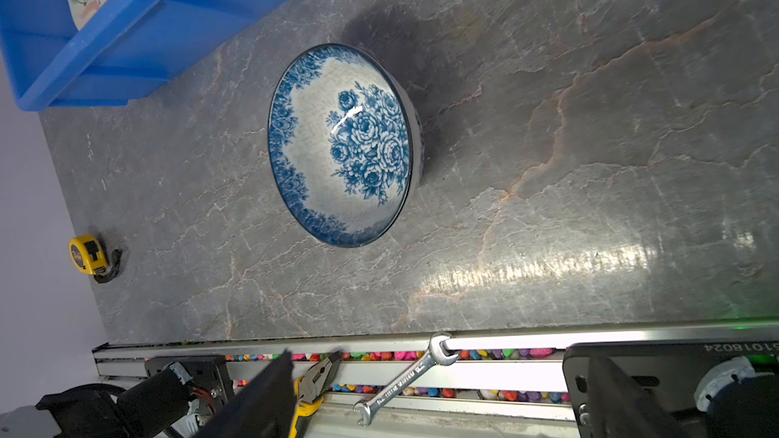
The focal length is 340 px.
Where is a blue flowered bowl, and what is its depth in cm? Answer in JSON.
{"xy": [345, 129], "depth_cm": 26.0}
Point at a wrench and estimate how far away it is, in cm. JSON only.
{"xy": [436, 357], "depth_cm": 26.7}
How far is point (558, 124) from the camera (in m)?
0.204
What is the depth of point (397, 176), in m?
0.245
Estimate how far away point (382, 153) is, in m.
0.254
